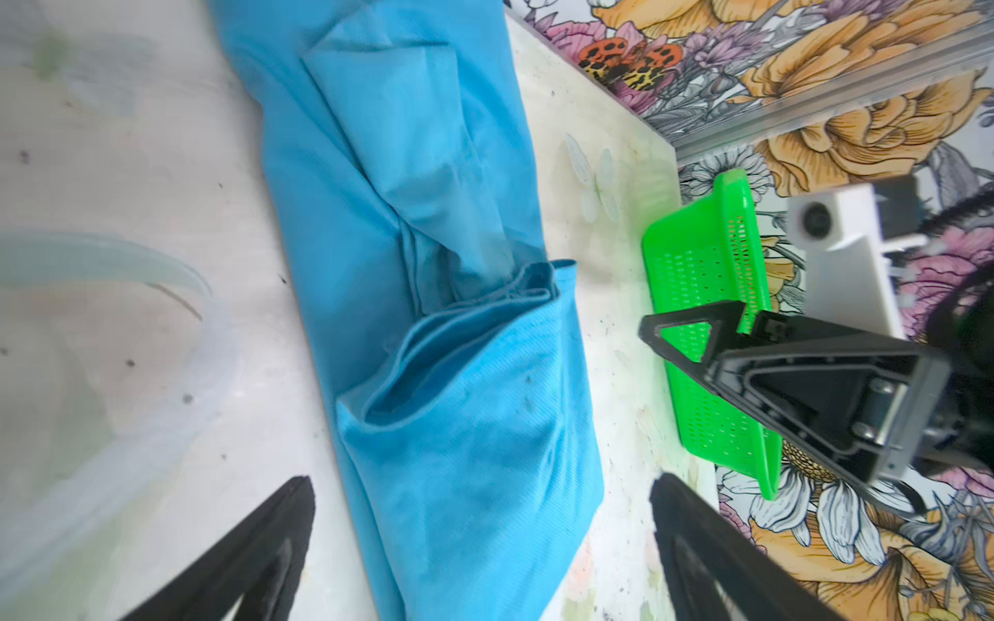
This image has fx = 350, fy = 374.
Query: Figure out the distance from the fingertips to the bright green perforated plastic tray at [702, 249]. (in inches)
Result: Close to 15.3in.
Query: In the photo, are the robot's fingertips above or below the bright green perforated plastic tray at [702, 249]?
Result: In the photo, the robot's fingertips are below the bright green perforated plastic tray at [702, 249].
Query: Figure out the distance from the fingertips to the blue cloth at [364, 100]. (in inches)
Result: Close to 6.4in.
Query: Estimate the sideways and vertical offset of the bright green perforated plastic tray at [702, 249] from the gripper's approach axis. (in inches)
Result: Go 9.4in to the right and 1.5in down.
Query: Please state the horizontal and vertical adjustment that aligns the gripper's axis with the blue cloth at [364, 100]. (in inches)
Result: Move the gripper 2.2in to the left and 3.6in up.
